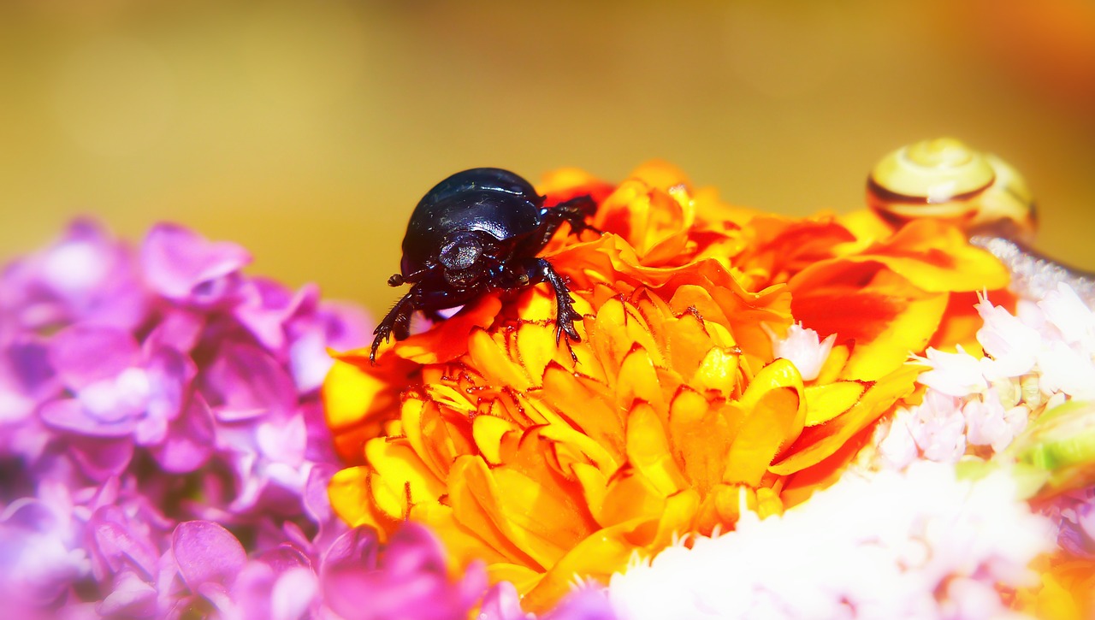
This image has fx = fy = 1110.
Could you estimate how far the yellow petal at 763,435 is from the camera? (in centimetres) The yellow petal at 763,435 sits about 7.3 cm away.
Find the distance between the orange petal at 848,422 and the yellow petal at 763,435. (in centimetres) That's roughly 0.7 cm.
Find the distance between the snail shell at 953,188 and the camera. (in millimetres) Roughly 100 mm from the viewpoint.
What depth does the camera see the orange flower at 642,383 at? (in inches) 2.9 in from the camera.
